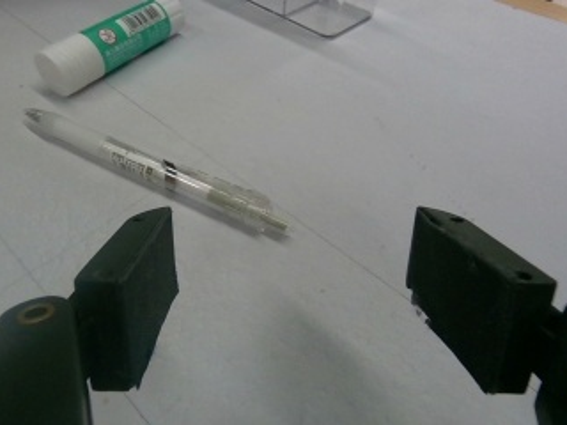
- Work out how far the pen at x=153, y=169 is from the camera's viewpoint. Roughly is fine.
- About 17cm
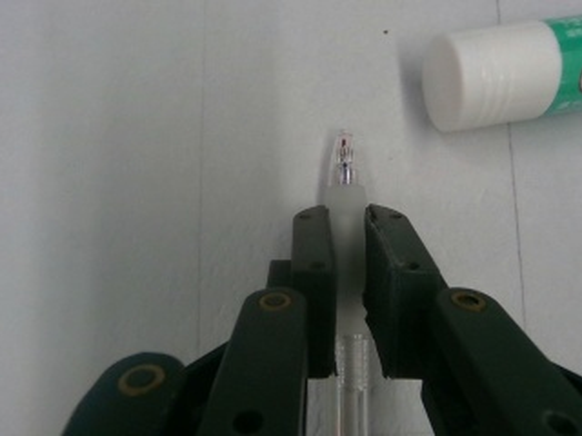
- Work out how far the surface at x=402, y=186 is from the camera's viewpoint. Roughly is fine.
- About 12cm
